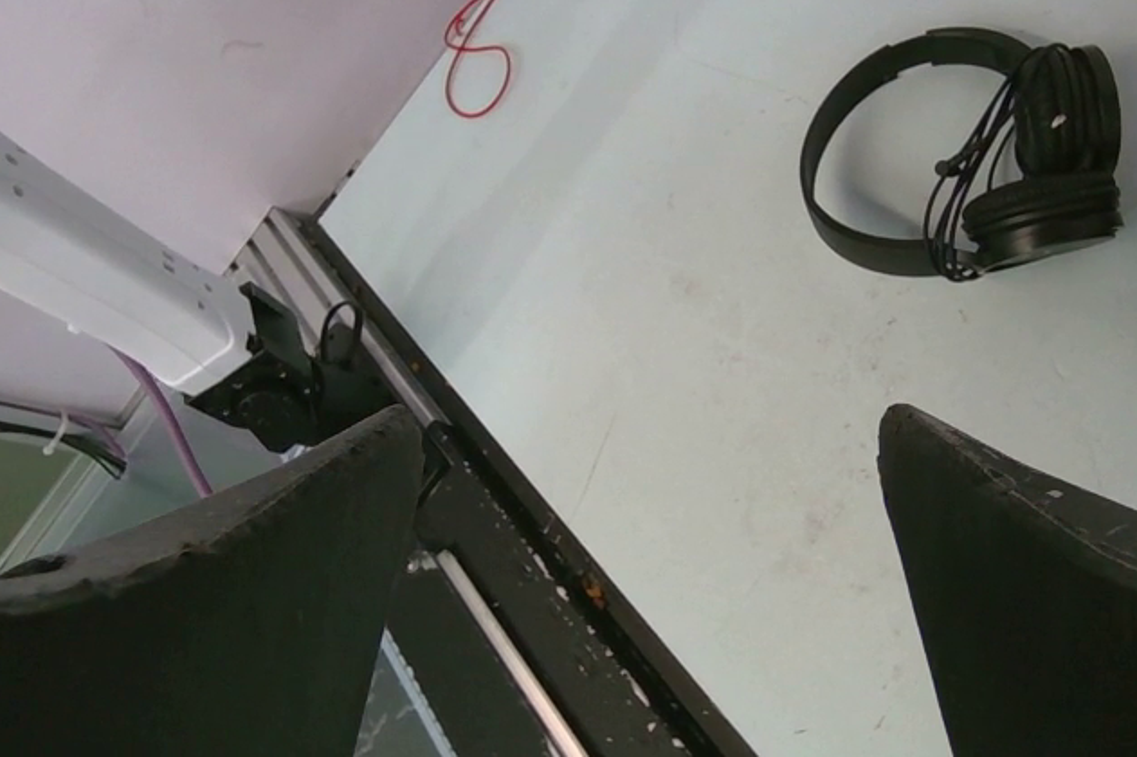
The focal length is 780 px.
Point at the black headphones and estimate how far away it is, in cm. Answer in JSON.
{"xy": [1049, 215], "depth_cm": 35.1}
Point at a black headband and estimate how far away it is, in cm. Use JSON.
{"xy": [959, 45], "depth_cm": 45.0}
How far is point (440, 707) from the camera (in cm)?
48.8
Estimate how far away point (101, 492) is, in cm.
78.5
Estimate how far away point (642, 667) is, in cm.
43.8
